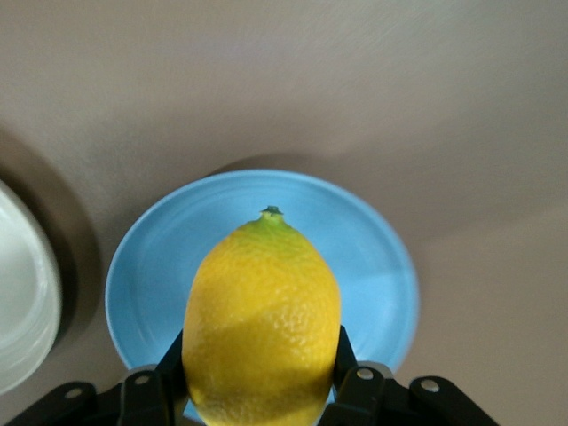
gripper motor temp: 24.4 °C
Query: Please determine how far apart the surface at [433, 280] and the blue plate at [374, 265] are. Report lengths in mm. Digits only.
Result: 50
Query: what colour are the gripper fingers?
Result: The gripper fingers are black.
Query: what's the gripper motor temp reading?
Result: 24.4 °C
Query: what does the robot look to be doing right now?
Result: picking or placing a lemon
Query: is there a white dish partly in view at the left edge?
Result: Yes, part of a white dish shows at the left edge.
